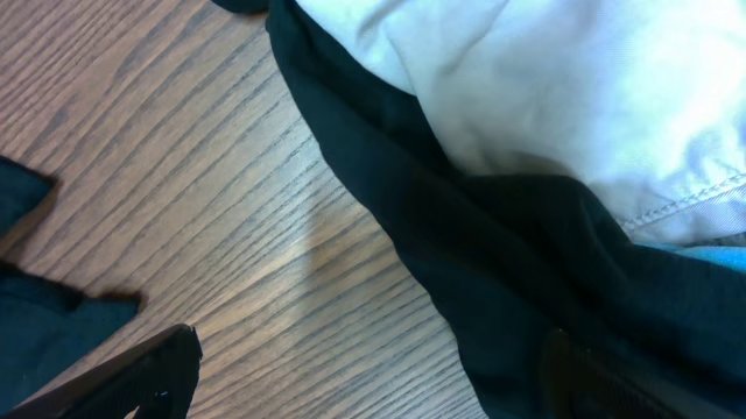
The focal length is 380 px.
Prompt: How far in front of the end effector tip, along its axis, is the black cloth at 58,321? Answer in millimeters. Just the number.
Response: 82

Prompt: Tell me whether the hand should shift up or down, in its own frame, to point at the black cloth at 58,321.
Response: down

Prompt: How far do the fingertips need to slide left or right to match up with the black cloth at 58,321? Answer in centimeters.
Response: 16.5 left

